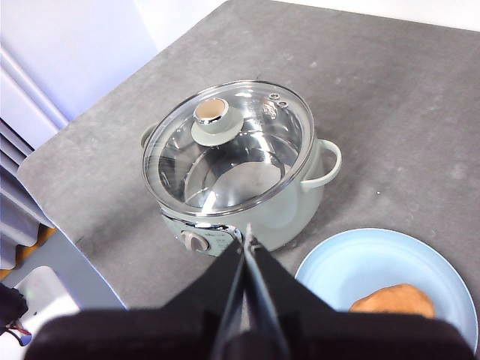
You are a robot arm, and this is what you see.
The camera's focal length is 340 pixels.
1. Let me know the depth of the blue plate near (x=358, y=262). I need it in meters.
0.444 m or so.
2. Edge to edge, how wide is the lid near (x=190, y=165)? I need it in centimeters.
That'd be about 23.5 cm.
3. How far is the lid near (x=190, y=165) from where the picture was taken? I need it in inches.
I'd say 20.5 in.
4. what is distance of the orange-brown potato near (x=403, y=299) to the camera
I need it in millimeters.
359 mm.
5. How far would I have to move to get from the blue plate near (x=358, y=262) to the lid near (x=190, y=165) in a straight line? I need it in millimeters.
277 mm or so.
